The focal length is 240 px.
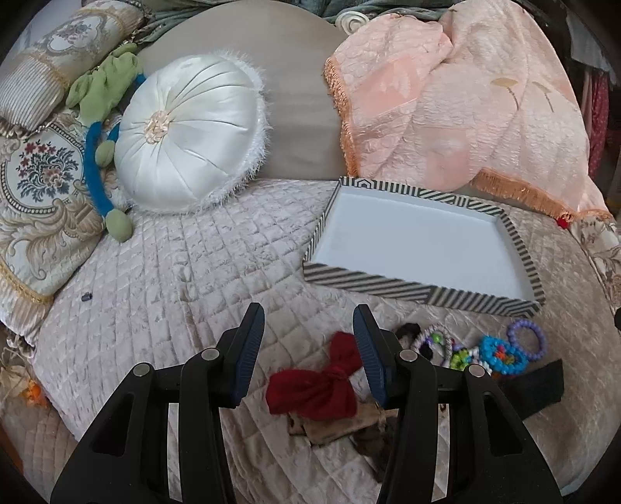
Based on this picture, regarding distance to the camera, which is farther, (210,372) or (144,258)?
(144,258)

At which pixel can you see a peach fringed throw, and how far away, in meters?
(465,109), 0.339 meters

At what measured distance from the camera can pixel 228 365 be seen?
0.240 feet

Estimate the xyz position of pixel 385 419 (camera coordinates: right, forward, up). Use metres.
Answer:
(0.059, 0.142, -0.124)

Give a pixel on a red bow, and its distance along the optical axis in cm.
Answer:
[314, 382], 17.5 cm

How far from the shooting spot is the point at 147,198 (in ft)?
1.312

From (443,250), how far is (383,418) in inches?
10.15

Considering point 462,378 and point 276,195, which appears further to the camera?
point 276,195

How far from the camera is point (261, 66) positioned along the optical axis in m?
0.399

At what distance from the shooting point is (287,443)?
0.502 ft

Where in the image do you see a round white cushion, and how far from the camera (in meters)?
(186, 136), 0.361 meters

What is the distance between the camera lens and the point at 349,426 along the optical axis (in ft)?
0.451

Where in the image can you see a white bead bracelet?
(432, 339)

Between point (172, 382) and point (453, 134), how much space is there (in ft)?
1.755

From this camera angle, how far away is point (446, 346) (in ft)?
0.679

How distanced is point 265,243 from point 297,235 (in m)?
0.051

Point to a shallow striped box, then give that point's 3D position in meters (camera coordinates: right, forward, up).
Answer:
[423,289], at (0.125, 0.235, -0.038)

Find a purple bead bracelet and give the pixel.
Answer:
[526,341]

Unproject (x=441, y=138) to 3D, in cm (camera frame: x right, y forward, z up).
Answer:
(26.8, 38.5, 23.1)

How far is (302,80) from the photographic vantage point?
415 mm

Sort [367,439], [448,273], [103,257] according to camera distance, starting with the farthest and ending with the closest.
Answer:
[103,257], [448,273], [367,439]

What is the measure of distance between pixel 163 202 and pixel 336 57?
45.9 centimetres

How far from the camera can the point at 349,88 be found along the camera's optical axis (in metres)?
0.397
